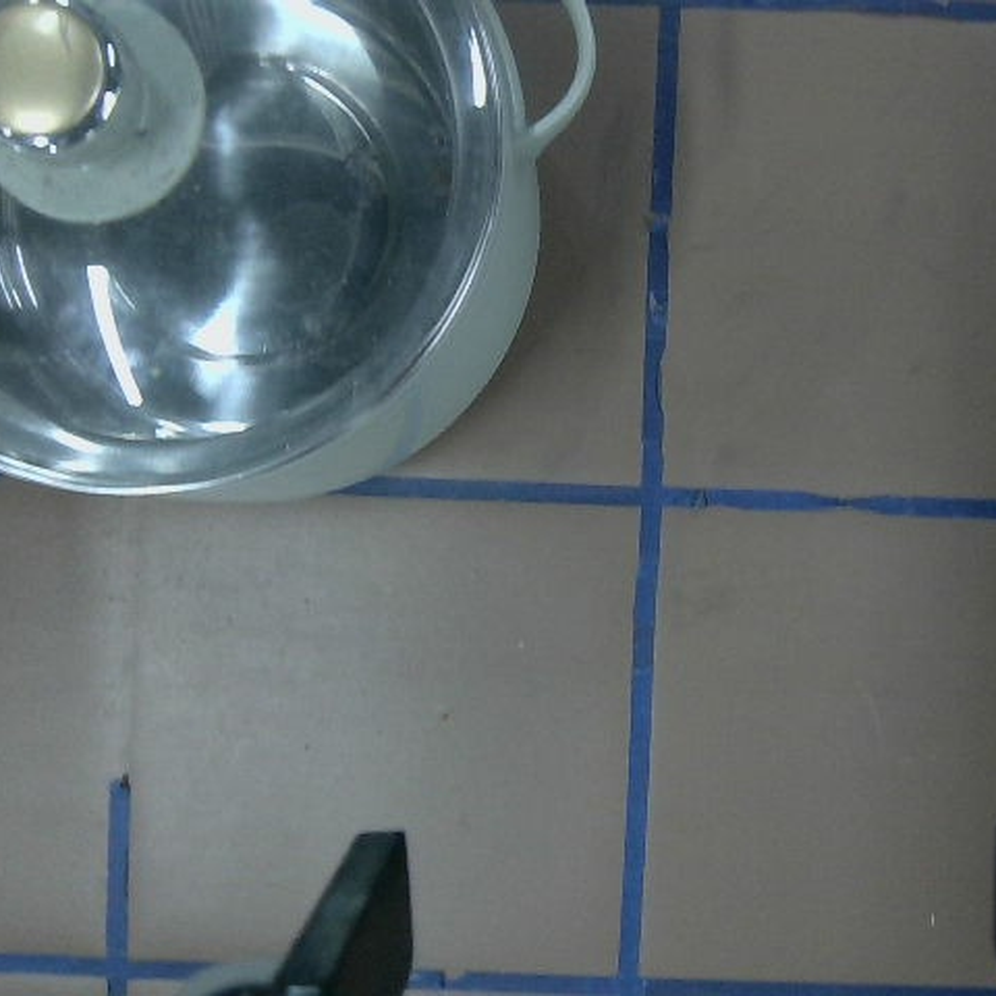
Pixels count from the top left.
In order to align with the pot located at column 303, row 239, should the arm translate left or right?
left
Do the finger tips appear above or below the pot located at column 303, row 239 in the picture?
Below.
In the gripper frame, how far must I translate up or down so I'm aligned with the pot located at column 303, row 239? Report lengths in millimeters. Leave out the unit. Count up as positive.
137
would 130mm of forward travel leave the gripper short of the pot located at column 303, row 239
Yes.
